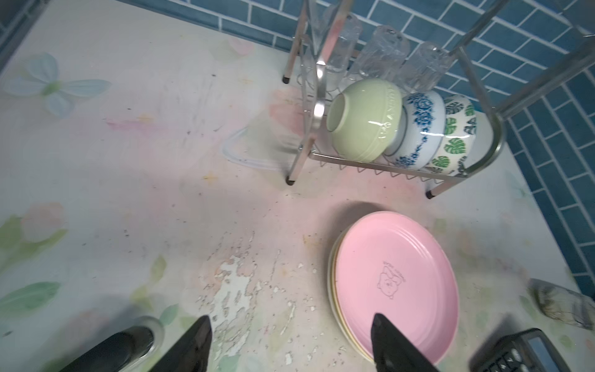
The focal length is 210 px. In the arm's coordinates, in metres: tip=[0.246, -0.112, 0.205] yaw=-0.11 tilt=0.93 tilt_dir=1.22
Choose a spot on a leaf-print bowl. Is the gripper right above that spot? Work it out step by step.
Leaf-print bowl: at (449, 158)
Spot straight below the gripper: (238, 312)
Offset right in the picture ≈ 0.296 m
Offset up in the picture ≈ 0.204 m
Picture right, in the arm's axes = (cos(yaw), sin(yaw)) = (cos(-0.11), sin(-0.11)) = (0.994, -0.110)
Picture up, in the arm's axes = (-sin(yaw), cos(yaw)) = (0.110, 0.994)
Move = offset right × picture right + offset up × picture up = 0.296 × (0.994, -0.110) + 0.204 × (0.110, 0.994) = (0.317, 0.170) m
Goal = tip + move = (0.246, -0.112) + (0.317, 0.170) = (0.563, 0.058) m
Distance to move = √(0.317² + 0.170²) = 0.360 m
Lined up (within 0.02 m)? 0.360 ≥ 0.02, so no
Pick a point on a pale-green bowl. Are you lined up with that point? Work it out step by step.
Pale-green bowl: at (364, 111)
Spot straight below the gripper: (238, 312)
Offset right in the picture ≈ 0.125 m
Offset up in the picture ≈ 0.220 m
Picture right, in the arm's axes = (cos(yaw), sin(yaw)) = (cos(-0.11), sin(-0.11)) = (0.994, -0.110)
Picture up, in the arm's axes = (-sin(yaw), cos(yaw)) = (0.110, 0.994)
Move = offset right × picture right + offset up × picture up = 0.125 × (0.994, -0.110) + 0.220 × (0.110, 0.994) = (0.148, 0.205) m
Goal = tip + move = (0.246, -0.112) + (0.148, 0.205) = (0.394, 0.093) m
Distance to move = √(0.148² + 0.205²) = 0.253 m
Lined up (within 0.02 m)? 0.253 ≥ 0.02, so no
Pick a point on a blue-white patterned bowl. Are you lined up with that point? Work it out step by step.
Blue-white patterned bowl: at (422, 105)
Spot straight below the gripper: (238, 312)
Offset right in the picture ≈ 0.219 m
Offset up in the picture ≈ 0.250 m
Picture right, in the arm's axes = (cos(yaw), sin(yaw)) = (cos(-0.11), sin(-0.11)) = (0.994, -0.110)
Picture up, in the arm's axes = (-sin(yaw), cos(yaw)) = (0.110, 0.994)
Move = offset right × picture right + offset up × picture up = 0.219 × (0.994, -0.110) + 0.250 × (0.110, 0.994) = (0.245, 0.224) m
Goal = tip + move = (0.246, -0.112) + (0.245, 0.224) = (0.491, 0.112) m
Distance to move = √(0.245² + 0.224²) = 0.332 m
Lined up (within 0.02 m)? 0.332 ≥ 0.02, so no
